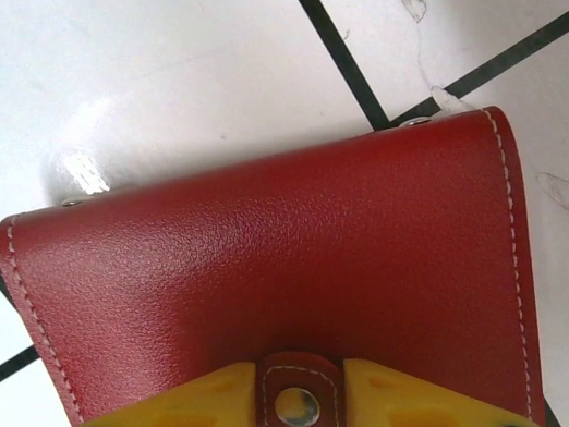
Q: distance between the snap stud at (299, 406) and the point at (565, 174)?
8.0 centimeters
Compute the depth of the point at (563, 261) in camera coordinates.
10.3 centimeters
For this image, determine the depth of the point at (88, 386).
9.4 centimeters
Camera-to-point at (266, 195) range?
8.6 centimeters
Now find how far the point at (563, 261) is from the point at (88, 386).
11.4 centimeters
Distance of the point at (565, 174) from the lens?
9.9 centimeters
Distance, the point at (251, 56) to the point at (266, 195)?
3.4 centimeters
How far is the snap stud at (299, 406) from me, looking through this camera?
8.5 centimeters
